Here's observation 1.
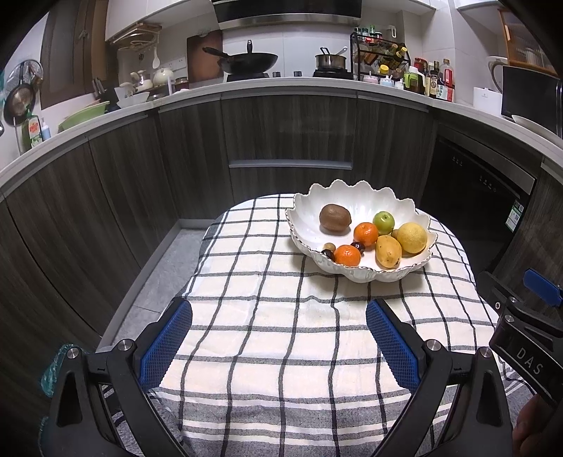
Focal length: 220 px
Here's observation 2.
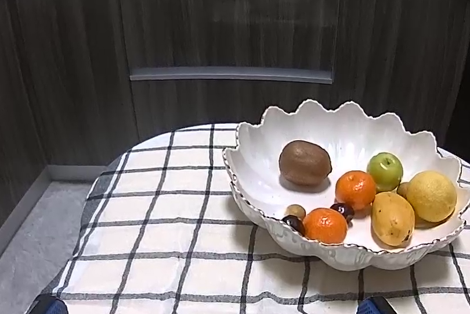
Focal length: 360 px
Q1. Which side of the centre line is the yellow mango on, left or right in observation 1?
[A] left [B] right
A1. [B] right

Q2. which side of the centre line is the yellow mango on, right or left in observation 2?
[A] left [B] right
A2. [B] right

